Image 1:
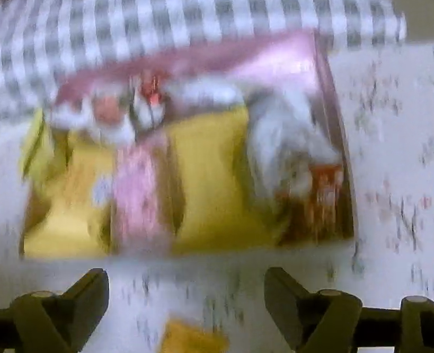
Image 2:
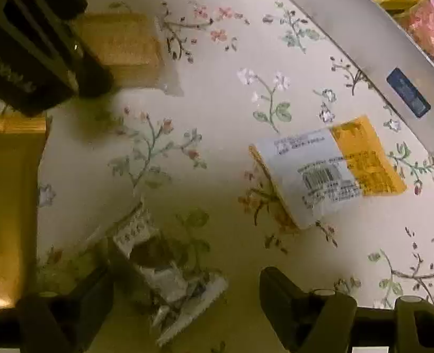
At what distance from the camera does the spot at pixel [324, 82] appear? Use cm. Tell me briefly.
About 22.9 cm.
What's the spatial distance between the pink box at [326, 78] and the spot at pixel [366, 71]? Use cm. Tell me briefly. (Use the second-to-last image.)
Roughly 7.5 cm in a straight line.
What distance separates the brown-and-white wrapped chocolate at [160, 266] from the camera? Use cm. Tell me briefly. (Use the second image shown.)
Approximately 14.9 cm.
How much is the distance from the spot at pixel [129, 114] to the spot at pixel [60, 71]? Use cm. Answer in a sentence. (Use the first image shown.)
My estimate is 15.2 cm.
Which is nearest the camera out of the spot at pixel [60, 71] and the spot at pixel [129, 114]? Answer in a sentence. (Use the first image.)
The spot at pixel [129, 114] sits closer.
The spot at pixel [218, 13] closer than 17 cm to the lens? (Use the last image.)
No
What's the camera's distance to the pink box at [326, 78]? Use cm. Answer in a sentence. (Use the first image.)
I'd say 29.2 cm.
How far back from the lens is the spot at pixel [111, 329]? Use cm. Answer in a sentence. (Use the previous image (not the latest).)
It's about 27.9 cm away.
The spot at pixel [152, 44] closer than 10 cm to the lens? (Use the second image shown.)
No
